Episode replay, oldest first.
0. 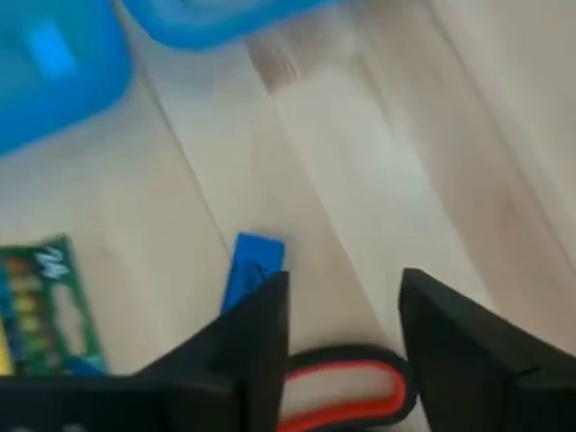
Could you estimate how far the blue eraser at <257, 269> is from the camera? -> From where the picture was taken, the blue eraser at <257, 269> is about 0.177m away.
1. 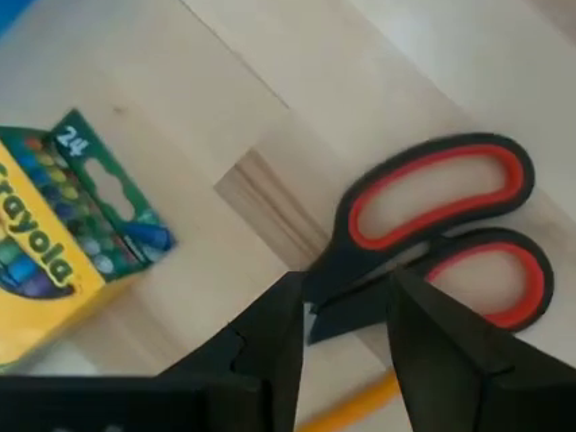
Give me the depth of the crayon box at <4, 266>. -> From the viewpoint of this photo, the crayon box at <4, 266> is 0.161m away.
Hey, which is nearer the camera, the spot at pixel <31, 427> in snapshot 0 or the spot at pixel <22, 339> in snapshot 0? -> For the spot at pixel <31, 427> in snapshot 0 versus the spot at pixel <22, 339> in snapshot 0, closer to the camera is the spot at pixel <31, 427> in snapshot 0.
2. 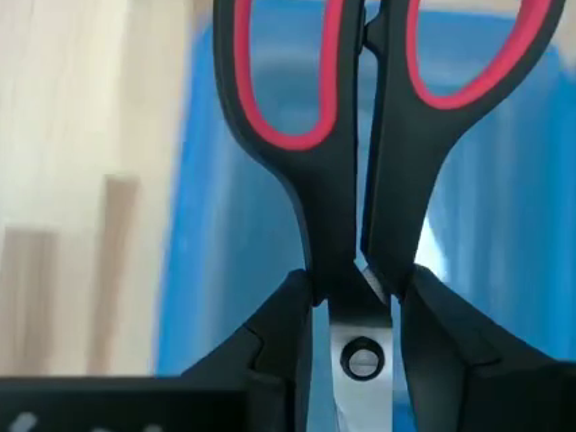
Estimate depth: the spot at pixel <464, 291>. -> The photo places the spot at pixel <464, 291> at a depth of 0.180m.
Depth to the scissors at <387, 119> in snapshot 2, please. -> The scissors at <387, 119> in snapshot 2 sits 0.083m from the camera.
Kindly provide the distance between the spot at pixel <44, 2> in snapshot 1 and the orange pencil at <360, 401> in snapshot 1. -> The 3D distance between the spot at pixel <44, 2> in snapshot 1 and the orange pencil at <360, 401> in snapshot 1 comes to 0.209m.
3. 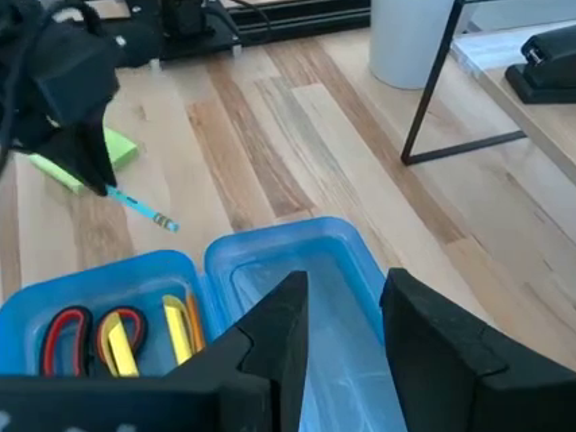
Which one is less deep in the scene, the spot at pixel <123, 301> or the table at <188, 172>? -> Measured from the camera, the closer of the spot at pixel <123, 301> and the table at <188, 172> is the spot at pixel <123, 301>.
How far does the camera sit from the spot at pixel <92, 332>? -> The photo places the spot at pixel <92, 332> at a depth of 0.333m.
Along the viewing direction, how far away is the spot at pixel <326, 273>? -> The distance between the lens and the spot at pixel <326, 273> is 0.384m.
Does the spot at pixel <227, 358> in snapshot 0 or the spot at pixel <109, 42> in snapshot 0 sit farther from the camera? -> Comparing how far the spot at pixel <227, 358> in snapshot 0 and the spot at pixel <109, 42> in snapshot 0 are from the camera, the farther is the spot at pixel <109, 42> in snapshot 0.
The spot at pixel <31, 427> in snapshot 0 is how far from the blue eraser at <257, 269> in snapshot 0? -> As the crow flies, the blue eraser at <257, 269> in snapshot 0 to the spot at pixel <31, 427> in snapshot 0 is 0.140m.
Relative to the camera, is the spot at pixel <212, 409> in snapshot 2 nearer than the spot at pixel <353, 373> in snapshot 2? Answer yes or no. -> Yes
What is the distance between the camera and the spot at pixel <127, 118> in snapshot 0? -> The photo places the spot at pixel <127, 118> in snapshot 0 at a depth of 0.194m.
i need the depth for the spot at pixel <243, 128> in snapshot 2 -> The distance from the camera to the spot at pixel <243, 128> in snapshot 2 is 0.083m.
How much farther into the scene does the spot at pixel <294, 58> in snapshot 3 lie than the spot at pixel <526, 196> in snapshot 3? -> Seen from the camera, the spot at pixel <294, 58> in snapshot 3 lies further off than the spot at pixel <526, 196> in snapshot 3 by about 0.141m.
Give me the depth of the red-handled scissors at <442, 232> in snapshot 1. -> The distance from the camera to the red-handled scissors at <442, 232> in snapshot 1 comes out to 0.162m.
